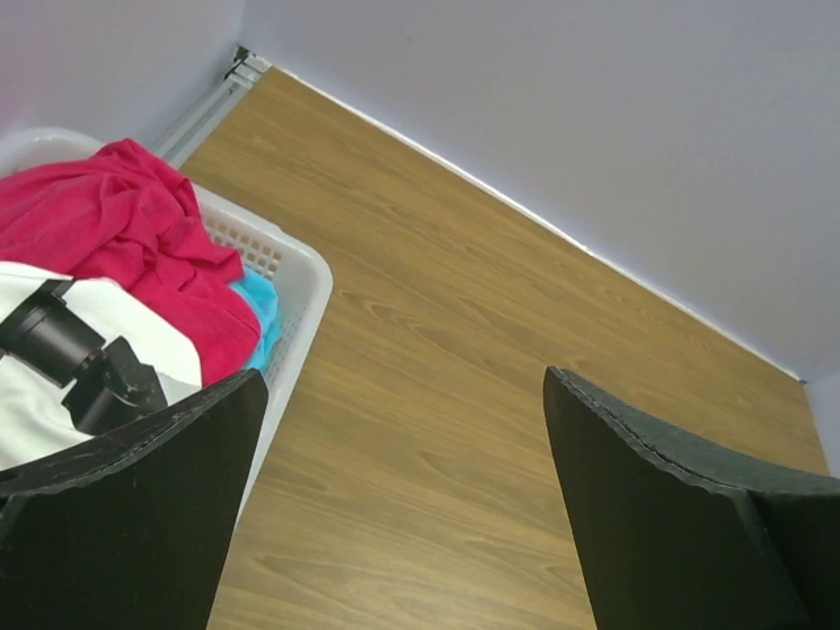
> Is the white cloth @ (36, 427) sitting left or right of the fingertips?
Left.
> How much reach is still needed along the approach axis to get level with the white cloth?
4.2 cm.
